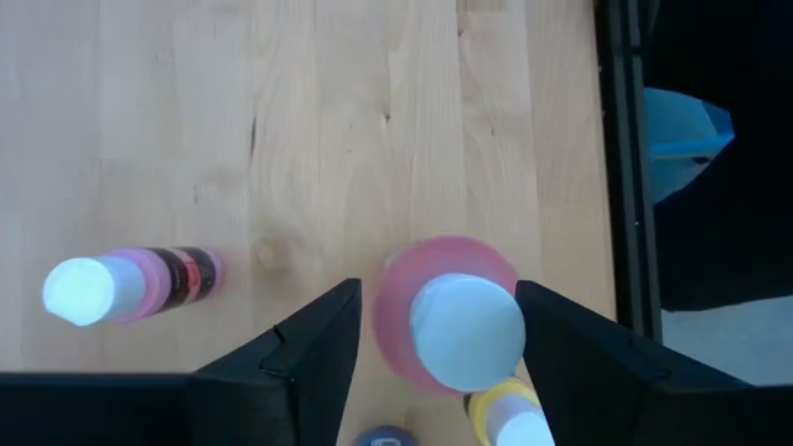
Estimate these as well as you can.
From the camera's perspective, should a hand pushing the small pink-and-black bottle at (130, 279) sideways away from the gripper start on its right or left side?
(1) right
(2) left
(1)
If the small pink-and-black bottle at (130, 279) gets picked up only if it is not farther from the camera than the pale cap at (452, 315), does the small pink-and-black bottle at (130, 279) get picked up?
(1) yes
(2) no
(2)
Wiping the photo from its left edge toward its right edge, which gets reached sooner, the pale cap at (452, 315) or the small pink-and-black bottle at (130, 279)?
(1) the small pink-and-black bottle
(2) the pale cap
(1)
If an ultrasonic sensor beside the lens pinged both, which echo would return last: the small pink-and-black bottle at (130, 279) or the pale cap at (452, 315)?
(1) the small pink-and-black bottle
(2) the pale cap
(1)
